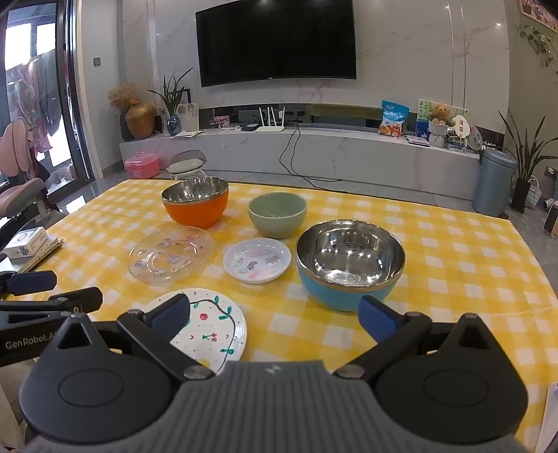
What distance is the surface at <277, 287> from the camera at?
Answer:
33.2cm
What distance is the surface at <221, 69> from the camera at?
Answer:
164.3cm
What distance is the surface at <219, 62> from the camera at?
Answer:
160.8cm
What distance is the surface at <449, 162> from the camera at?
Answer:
132.4cm
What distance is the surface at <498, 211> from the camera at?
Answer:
114.3cm
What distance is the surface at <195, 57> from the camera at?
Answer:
169.1cm
